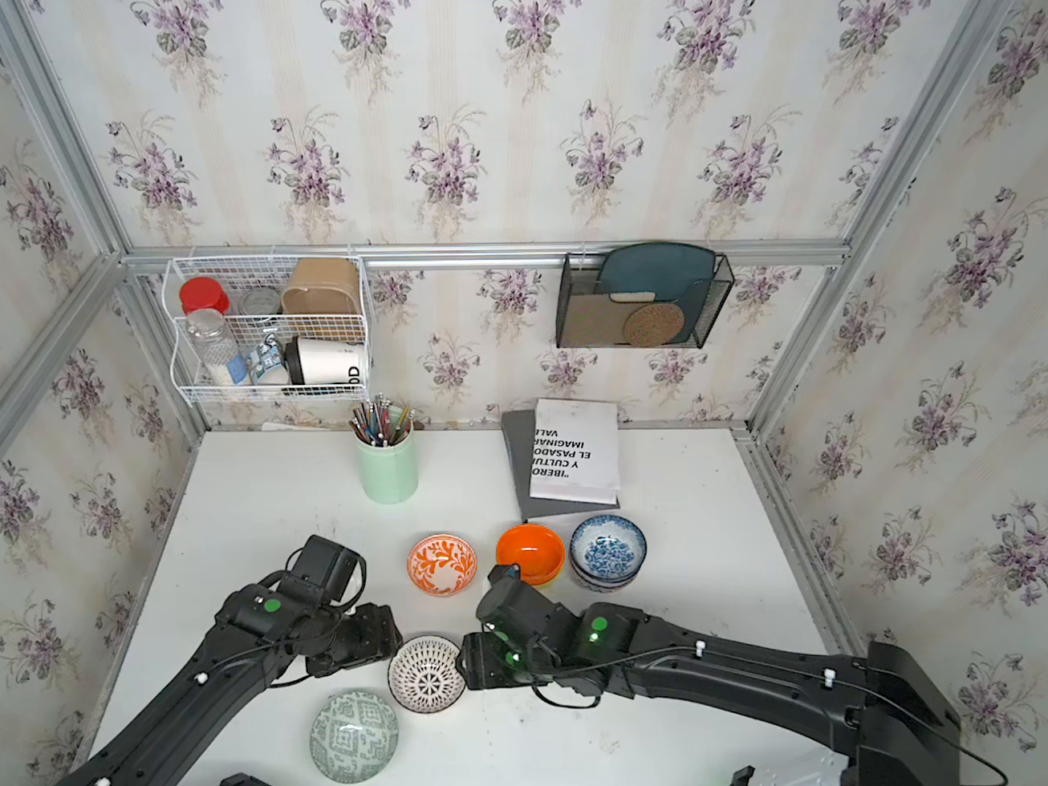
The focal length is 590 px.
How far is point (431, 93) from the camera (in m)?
0.823
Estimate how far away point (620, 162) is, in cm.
89.2
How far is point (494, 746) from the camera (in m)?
0.828
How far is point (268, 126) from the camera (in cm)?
83.9
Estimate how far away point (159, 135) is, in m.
0.846
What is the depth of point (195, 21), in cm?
74.8
